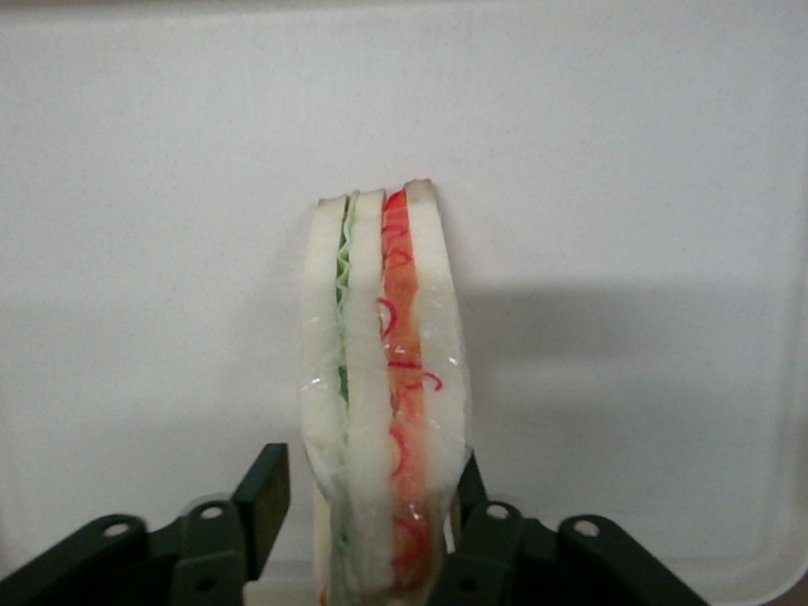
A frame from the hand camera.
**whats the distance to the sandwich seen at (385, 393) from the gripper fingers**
1.7 inches in a straight line.

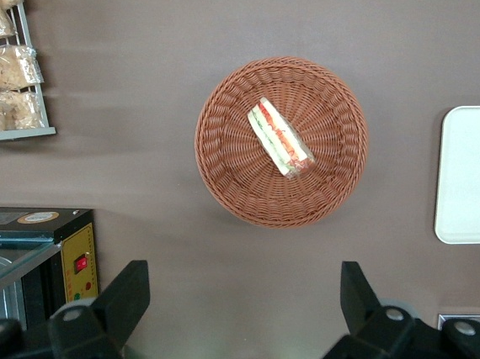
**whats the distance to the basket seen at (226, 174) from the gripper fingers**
17.6 inches in a straight line.

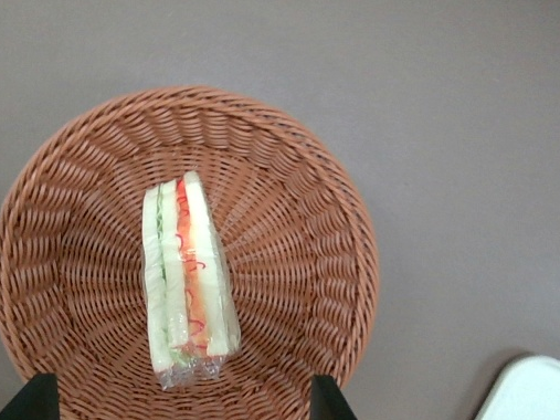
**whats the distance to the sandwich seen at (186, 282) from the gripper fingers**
4.5 inches in a straight line.

